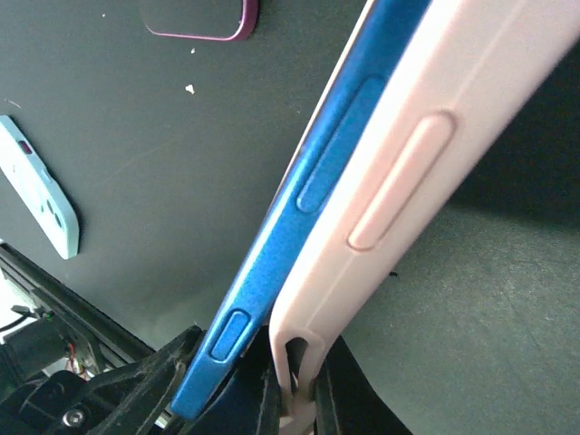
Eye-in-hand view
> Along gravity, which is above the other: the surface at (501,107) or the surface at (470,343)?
the surface at (501,107)
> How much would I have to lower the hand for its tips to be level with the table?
roughly 5.9 cm
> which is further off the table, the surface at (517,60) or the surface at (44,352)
the surface at (517,60)
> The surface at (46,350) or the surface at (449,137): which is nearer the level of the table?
the surface at (46,350)
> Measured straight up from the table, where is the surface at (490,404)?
roughly 0.0 cm
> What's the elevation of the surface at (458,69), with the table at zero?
roughly 7.3 cm
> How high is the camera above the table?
roughly 11.8 cm
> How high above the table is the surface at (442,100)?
roughly 7.3 cm
